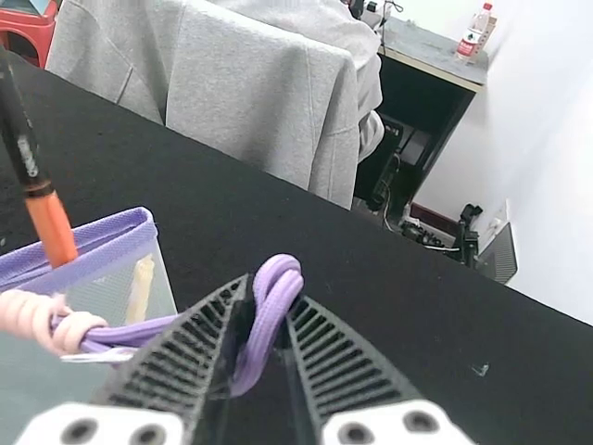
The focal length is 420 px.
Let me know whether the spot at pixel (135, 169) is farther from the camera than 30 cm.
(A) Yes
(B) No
(A)
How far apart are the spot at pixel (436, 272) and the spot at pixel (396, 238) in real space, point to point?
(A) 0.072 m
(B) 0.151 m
(A)
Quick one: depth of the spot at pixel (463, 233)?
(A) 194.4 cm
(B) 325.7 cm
(A)
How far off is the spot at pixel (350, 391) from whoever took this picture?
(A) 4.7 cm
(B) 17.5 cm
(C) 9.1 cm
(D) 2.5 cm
(C)
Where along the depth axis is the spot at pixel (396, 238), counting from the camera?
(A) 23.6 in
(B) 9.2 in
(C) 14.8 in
(A)
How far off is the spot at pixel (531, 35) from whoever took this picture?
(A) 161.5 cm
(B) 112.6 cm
(A)
